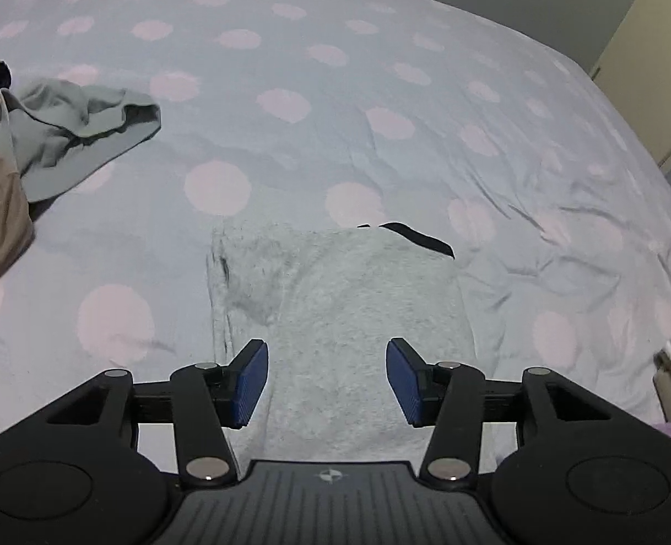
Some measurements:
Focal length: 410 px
<question>Could you figure out which of the spot at pixel (237, 103) and the spot at pixel (589, 429) is farther away?</question>
<answer>Probably the spot at pixel (237, 103).</answer>
<question>Could you figure out which of the spot at pixel (583, 146) and the spot at pixel (164, 173) is farther away?</question>
<answer>Probably the spot at pixel (583, 146).</answer>
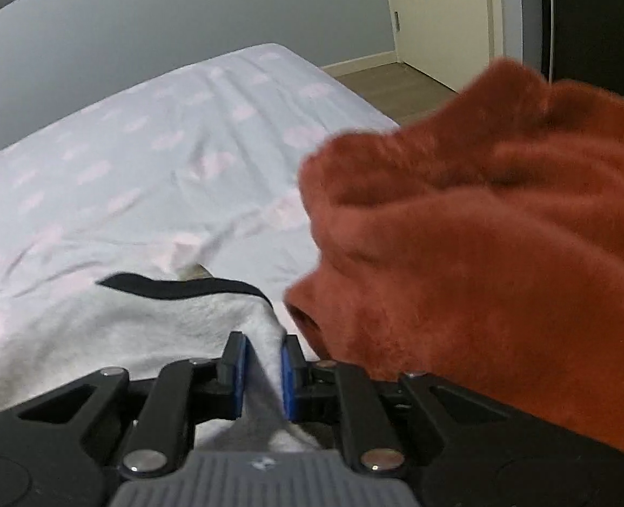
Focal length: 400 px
<question>Could you figure out which of the spot at pixel (149, 305) and the spot at pixel (72, 475) is farther away?</question>
<answer>Probably the spot at pixel (149, 305).</answer>
<question>Could you figure out which of the spot at pixel (119, 109) and the spot at pixel (115, 220) is farther away?</question>
<answer>Probably the spot at pixel (119, 109).</answer>
